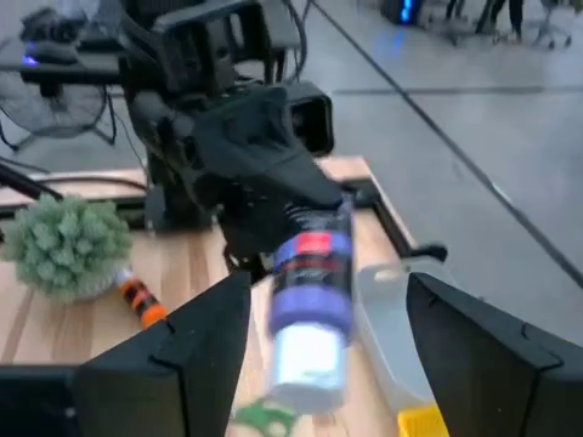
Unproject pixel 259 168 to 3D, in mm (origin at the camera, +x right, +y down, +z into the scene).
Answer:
(-16, -24, 192)

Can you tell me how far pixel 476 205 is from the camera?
2226 mm

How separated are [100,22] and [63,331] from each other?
99.8cm

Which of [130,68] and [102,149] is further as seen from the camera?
[102,149]

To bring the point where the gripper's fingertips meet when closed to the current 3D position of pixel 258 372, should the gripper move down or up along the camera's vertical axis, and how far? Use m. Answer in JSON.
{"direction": "down", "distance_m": 0.183}

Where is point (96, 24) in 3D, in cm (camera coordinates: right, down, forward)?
(-57.0, -56.6, 114.7)

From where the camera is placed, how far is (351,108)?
9.593ft

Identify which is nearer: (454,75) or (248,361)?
(248,361)

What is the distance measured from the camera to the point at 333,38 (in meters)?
3.98

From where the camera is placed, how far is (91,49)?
42.02 inches

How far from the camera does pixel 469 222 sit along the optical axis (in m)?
2.12

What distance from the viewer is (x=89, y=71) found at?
100.2 cm

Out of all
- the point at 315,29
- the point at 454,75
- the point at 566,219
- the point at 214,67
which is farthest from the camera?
the point at 315,29

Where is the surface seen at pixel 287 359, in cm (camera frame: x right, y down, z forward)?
(-0.1, 4.8, 13.2)

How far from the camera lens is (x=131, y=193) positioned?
29.24 inches

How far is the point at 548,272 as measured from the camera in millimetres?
1905

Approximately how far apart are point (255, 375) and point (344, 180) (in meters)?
0.44

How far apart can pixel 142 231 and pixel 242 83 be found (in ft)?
1.73

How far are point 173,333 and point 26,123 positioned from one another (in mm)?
2609

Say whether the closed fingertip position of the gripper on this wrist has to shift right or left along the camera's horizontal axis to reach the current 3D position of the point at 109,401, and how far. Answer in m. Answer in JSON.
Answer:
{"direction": "left", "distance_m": 0.030}

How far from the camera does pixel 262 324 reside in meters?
0.57

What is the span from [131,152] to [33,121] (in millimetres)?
549

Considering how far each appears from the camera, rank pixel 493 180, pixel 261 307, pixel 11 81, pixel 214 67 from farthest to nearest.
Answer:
pixel 493 180
pixel 11 81
pixel 261 307
pixel 214 67

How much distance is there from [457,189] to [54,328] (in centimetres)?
223.7

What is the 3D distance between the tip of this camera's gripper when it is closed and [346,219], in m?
0.08

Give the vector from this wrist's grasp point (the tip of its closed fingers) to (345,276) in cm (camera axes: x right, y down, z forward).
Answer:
(1.1, 0.4, 4.8)

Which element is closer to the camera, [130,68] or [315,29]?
[130,68]
